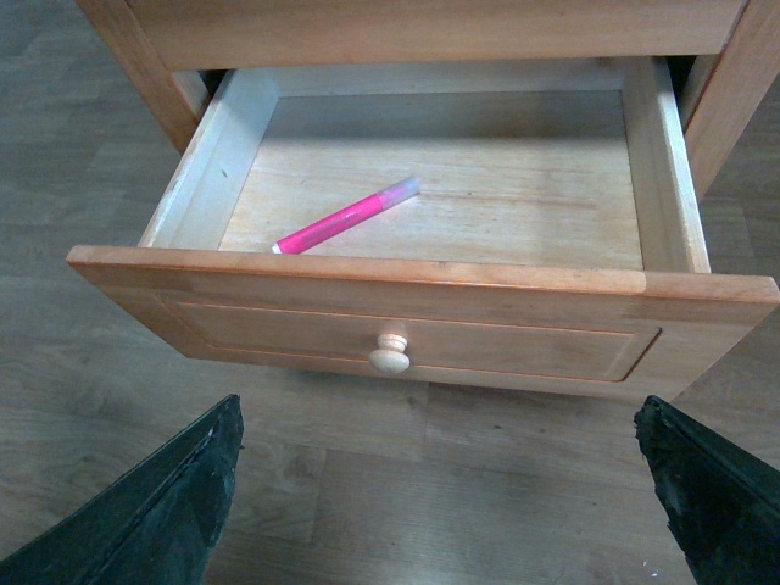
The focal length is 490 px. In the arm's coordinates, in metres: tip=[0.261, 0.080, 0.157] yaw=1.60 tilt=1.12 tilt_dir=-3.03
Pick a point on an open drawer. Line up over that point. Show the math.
Open drawer: at (524, 335)
Spot straight below the gripper: (471, 581)
Offset right in the picture ≈ 0.042 m
Offset up in the picture ≈ 0.096 m
Picture right, in the arm's axes = (cos(yaw), sin(yaw)) = (cos(1.60), sin(1.60)) = (-0.029, 1.000)
Picture up, in the arm's axes = (-sin(yaw), cos(yaw)) = (-1.000, -0.029)
Move = offset right × picture right + offset up × picture up = 0.042 × (-0.029, 1.000) + 0.096 × (-1.000, -0.029) = (-0.097, 0.039) m
Goal = tip + move = (0.261, 0.080) + (-0.097, 0.039) = (0.164, 0.119) m
Length of the move = √((-0.097)² + 0.039²) = 0.105 m
Lined up before moving (within 0.02 m)? 0.105 ≥ 0.02, so no
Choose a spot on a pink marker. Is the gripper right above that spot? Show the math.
Pink marker: at (347, 218)
Spot straight below the gripper: (471, 581)
Offset right in the picture ≈ -0.074 m
Offset up in the picture ≈ 0.229 m
Picture right, in the arm's axes = (cos(yaw), sin(yaw)) = (cos(1.60), sin(1.60)) = (-0.029, 1.000)
Picture up, in the arm's axes = (-sin(yaw), cos(yaw)) = (-1.000, -0.029)
Move = offset right × picture right + offset up × picture up = -0.074 × (-0.029, 1.000) + 0.229 × (-1.000, -0.029) = (-0.227, -0.081) m
Goal = tip + move = (0.261, 0.080) + (-0.227, -0.081) = (0.034, -0.001) m
Length of the move = √((-0.227)² + (-0.081)²) = 0.241 m
Lined up (within 0.02 m)? 0.241 ≥ 0.02, so no
